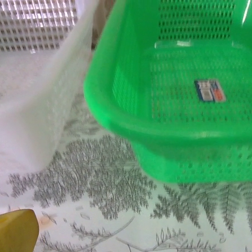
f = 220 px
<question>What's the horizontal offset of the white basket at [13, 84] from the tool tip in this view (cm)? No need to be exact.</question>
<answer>20 cm to the left</answer>
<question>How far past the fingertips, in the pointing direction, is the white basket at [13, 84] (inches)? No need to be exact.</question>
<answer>Approx. 11 in</answer>
